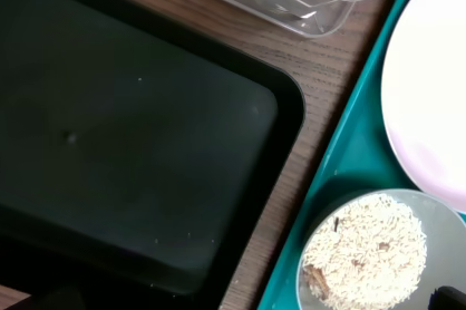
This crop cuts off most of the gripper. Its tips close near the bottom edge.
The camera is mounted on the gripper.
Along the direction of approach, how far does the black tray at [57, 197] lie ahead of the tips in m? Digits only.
0.146
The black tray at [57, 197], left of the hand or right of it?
left
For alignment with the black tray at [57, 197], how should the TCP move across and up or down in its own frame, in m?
left: 0.138 / down: 0.053
